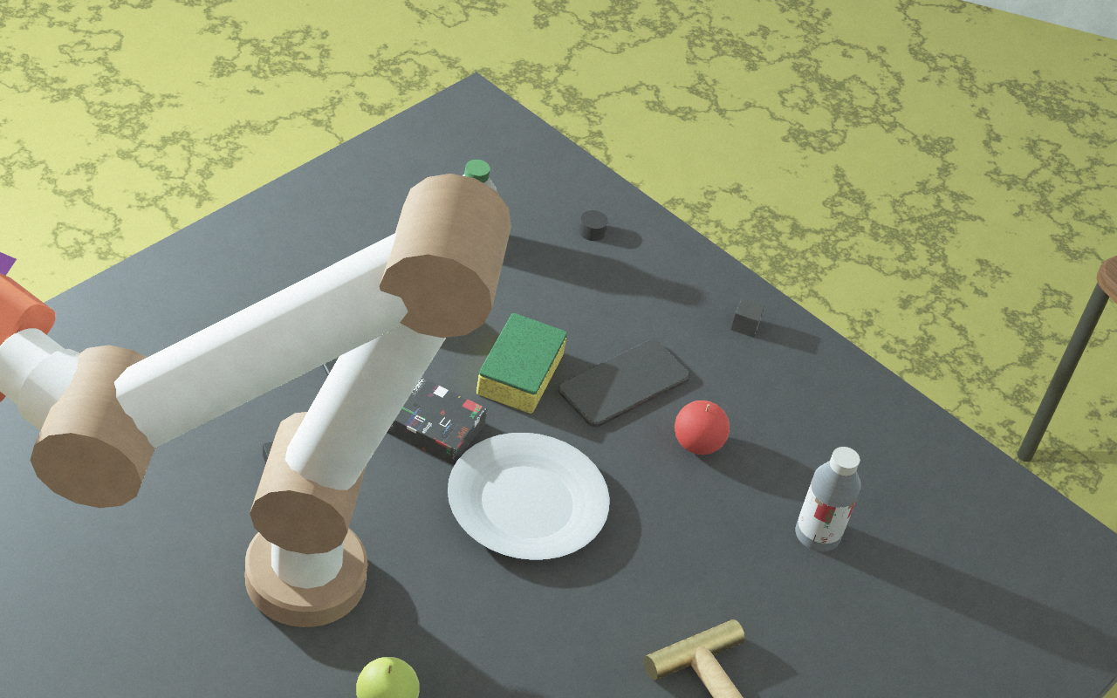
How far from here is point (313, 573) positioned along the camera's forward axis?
76.08 inches

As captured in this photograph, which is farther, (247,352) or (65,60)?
(65,60)

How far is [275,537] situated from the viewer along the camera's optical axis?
1.868 meters

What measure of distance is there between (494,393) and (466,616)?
30.9 centimetres

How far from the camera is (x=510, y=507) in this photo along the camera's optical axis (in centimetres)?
209.6

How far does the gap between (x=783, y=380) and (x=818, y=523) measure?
25.9 cm

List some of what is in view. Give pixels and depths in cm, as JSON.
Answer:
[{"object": "box", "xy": [438, 421], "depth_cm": 213.7}, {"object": "hammer", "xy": [700, 658], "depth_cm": 196.5}]

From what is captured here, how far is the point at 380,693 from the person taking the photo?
185.4 centimetres

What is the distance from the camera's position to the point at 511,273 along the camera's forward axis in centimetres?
235.9

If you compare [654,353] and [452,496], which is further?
[654,353]

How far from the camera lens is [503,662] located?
1958mm

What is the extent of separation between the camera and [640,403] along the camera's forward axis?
2.226 meters

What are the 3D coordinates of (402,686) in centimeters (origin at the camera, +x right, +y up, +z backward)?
(-15.3, -33.2, -186.0)

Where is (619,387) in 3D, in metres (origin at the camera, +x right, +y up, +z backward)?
(0.072, -0.046, -2.237)

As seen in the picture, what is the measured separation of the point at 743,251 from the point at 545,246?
129.8 cm

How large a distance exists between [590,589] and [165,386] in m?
0.605

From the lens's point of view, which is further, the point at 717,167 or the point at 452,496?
the point at 717,167

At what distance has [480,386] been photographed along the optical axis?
2198mm
